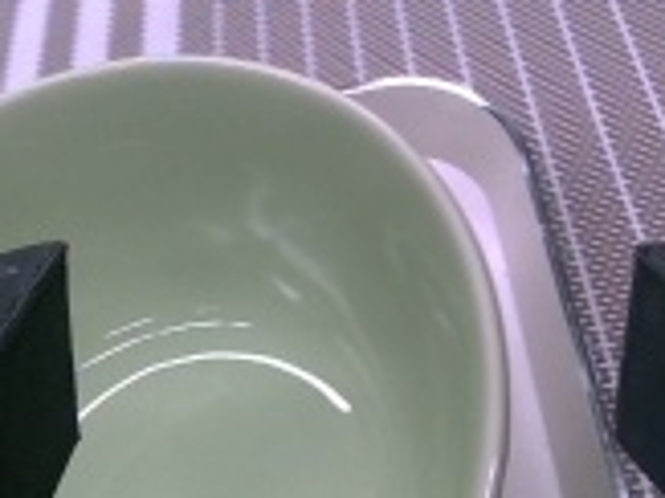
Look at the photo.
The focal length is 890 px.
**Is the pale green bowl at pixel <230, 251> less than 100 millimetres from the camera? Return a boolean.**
False

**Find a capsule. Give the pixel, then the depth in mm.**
The camera can't see the capsule from here.

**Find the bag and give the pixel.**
I can't tell, because I don't see any bag.

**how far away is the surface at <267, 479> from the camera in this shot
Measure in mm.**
~169 millimetres

